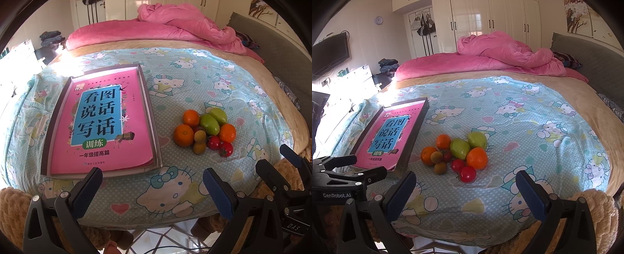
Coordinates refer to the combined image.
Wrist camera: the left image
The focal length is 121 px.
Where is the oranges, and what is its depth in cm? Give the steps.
Pixel: (183, 134)
Endpoints: (182, 147), (184, 124)
Size in the image = √((184 - 182)² + (147 - 124)²) = 23 px
Actual size ≈ 4.3 cm
Depth = focal length × actual size / size in the image = 121 × 4.3 / 23 = 22.6 cm
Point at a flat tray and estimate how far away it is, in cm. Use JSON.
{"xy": [56, 109], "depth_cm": 21.8}
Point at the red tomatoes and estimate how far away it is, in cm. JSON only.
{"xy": [226, 149], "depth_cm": 20.1}
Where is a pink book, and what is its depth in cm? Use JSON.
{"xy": [99, 125], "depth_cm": 22.7}
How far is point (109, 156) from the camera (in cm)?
19.7
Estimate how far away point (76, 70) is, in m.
0.346
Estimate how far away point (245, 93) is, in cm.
34.4
